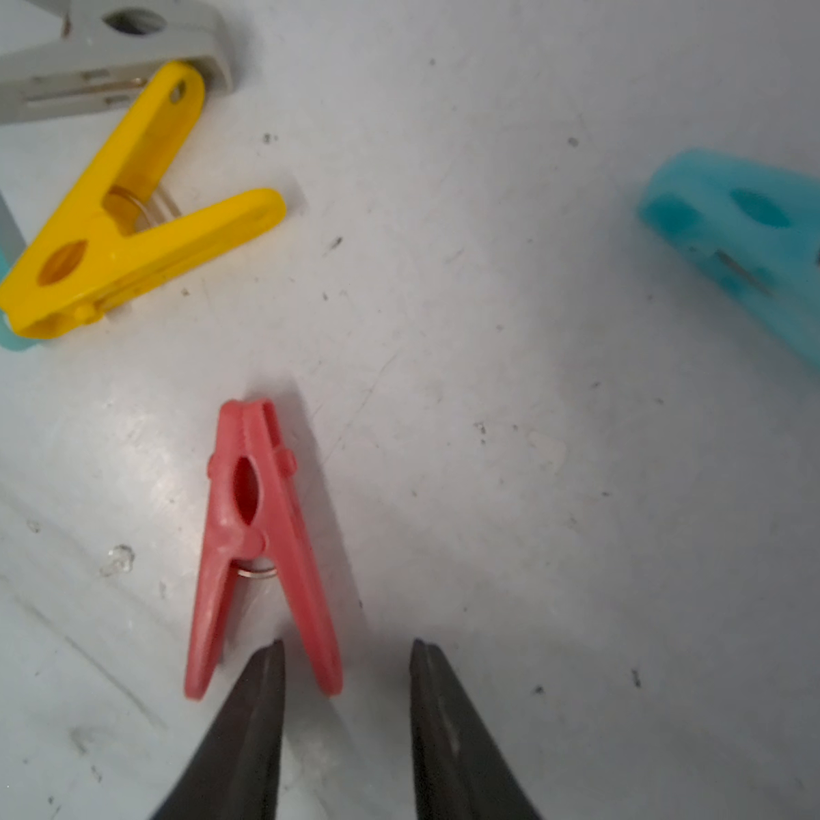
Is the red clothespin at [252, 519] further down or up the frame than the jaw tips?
up
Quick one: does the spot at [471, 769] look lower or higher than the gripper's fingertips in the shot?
lower
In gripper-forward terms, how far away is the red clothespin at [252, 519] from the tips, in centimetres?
approx. 1.0 cm
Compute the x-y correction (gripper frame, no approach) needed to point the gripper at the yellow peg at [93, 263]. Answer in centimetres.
left: 5.0 cm, up: 7.2 cm
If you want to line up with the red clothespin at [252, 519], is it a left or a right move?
left
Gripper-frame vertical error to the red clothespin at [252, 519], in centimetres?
up: 2.9 cm
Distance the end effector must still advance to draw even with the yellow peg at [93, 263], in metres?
approx. 0.027 m
